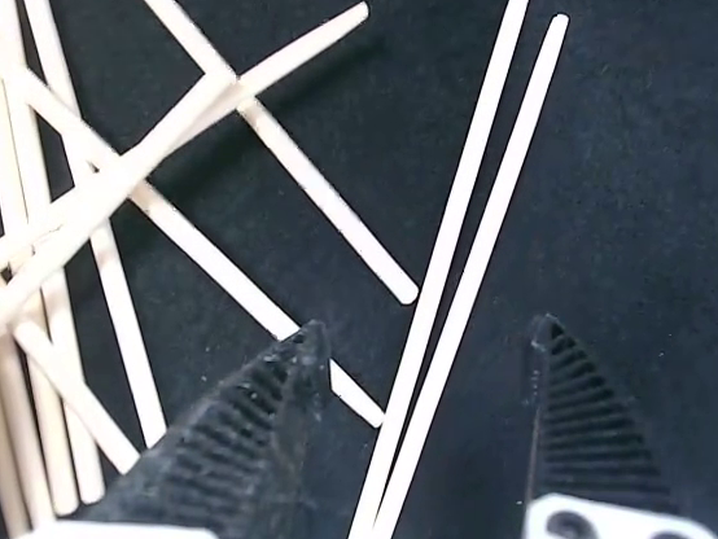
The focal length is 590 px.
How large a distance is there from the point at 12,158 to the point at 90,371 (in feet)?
0.193

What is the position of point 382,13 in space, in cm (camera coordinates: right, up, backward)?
(0.7, 7.6, -17.5)

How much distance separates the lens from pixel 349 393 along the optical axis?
16.8 centimetres

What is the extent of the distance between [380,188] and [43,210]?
0.090 m

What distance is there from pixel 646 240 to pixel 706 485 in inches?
3.12

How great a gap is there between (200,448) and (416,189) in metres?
0.106

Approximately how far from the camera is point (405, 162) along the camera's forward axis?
0.571 feet

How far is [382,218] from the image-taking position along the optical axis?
172mm

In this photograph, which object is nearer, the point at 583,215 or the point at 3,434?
the point at 3,434

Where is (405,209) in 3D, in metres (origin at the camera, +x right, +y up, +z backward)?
(0.014, 0.018, -0.173)

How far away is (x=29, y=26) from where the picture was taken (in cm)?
15.9

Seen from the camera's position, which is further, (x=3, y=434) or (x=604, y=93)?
(x=604, y=93)

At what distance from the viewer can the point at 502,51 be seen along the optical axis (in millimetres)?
179

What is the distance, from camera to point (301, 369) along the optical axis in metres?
0.111

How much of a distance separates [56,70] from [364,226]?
9.2 centimetres

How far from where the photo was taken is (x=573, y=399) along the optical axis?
106mm

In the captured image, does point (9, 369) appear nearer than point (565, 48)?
Yes

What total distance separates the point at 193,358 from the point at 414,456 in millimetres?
68

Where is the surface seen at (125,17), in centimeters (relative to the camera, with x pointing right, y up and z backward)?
(-6.4, 7.0, -16.4)

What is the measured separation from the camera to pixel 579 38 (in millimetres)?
184

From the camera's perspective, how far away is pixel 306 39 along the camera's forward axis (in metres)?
0.169
